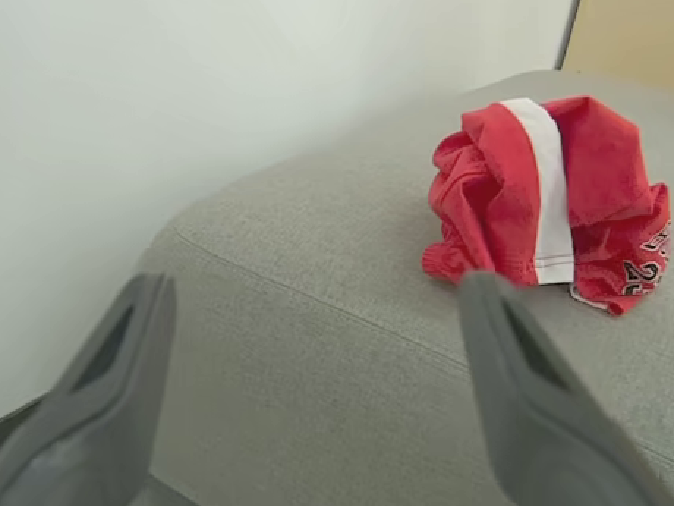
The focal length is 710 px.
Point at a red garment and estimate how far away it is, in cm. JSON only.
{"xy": [548, 203], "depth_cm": 46.7}
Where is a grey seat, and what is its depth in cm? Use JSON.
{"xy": [321, 456], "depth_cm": 51.7}
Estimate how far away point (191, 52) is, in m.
0.82
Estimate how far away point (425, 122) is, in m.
0.86
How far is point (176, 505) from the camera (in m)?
0.67
